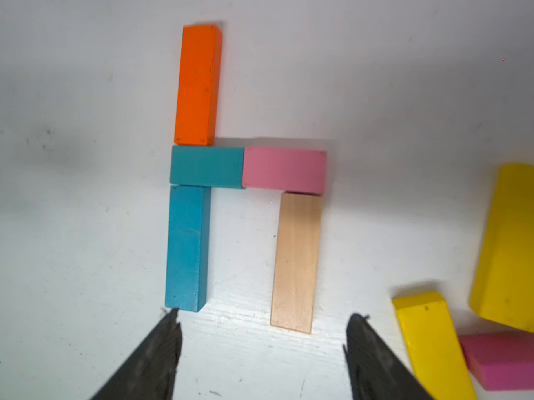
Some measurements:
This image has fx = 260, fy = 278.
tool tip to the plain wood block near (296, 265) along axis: 3.2 in
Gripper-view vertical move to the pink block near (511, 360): down
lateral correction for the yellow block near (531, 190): right
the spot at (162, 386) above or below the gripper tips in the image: below
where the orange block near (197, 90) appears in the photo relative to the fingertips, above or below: above
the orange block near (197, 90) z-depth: 8.1 in
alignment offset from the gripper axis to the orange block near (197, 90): left by 2.0 in, up by 2.1 in
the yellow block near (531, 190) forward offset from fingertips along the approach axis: 3.1 in
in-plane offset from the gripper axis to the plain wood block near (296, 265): right by 0.9 in, down by 1.8 in
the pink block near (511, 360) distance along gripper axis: 1.1 in
